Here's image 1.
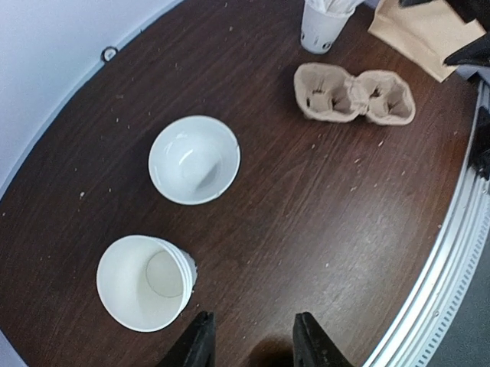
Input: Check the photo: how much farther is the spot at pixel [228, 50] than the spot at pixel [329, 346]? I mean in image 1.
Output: Looks like 363 millimeters.
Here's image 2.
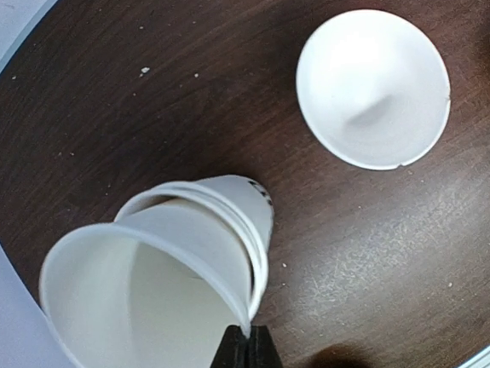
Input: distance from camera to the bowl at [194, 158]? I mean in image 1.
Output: The bowl at [194, 158] sits about 363 millimeters away.
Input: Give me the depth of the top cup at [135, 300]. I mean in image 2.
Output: Around 142 millimeters.
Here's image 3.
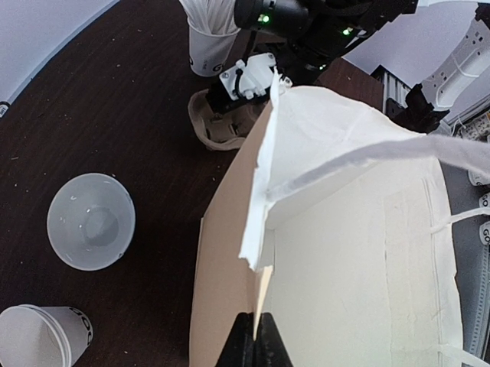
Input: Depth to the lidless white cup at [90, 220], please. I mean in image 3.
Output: 298 millimeters or so.
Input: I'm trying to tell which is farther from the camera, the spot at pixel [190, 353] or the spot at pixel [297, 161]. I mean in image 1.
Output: My answer is the spot at pixel [297, 161].
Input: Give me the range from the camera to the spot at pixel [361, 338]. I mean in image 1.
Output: The spot at pixel [361, 338] sits about 328 millimeters away.
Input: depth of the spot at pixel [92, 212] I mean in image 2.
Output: Estimated at 293 millimeters.
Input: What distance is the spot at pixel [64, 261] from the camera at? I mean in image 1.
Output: 333 millimeters.
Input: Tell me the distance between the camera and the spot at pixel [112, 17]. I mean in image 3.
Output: About 436 millimeters from the camera.
